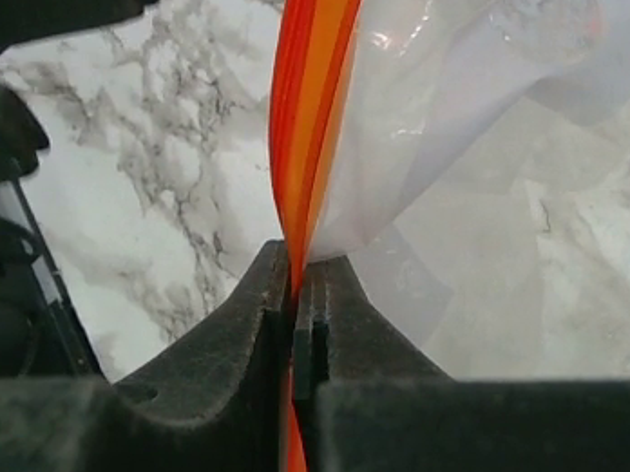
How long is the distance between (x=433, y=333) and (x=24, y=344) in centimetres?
24.7

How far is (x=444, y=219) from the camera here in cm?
37.9

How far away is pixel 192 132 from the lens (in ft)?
1.538

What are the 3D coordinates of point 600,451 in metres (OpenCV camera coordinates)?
(0.013, 0.010, 0.033)

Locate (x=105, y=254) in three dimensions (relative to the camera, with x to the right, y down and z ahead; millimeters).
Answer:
(-134, 11, 465)

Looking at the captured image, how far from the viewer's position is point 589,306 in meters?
0.340

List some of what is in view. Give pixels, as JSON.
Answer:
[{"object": "strip", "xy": [332, 0]}]

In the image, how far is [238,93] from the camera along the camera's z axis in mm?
464

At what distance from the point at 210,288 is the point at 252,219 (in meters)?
0.047

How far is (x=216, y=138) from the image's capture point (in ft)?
1.510

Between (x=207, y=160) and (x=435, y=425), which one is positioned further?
(x=207, y=160)

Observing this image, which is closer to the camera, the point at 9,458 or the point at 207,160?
the point at 9,458

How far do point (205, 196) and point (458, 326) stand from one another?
0.590 ft

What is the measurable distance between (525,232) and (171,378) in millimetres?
308

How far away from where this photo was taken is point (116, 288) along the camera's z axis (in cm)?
45.3

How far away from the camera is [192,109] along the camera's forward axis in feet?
1.559

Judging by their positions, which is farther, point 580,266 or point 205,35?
point 205,35

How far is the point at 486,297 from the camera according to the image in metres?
0.361
